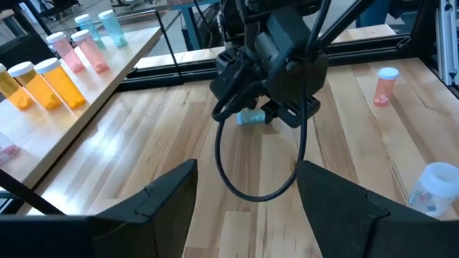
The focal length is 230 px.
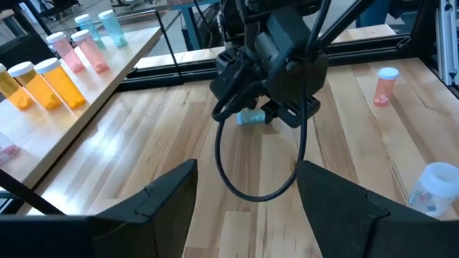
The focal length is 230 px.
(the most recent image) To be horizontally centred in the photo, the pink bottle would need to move right.
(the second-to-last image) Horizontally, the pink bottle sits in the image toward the left.
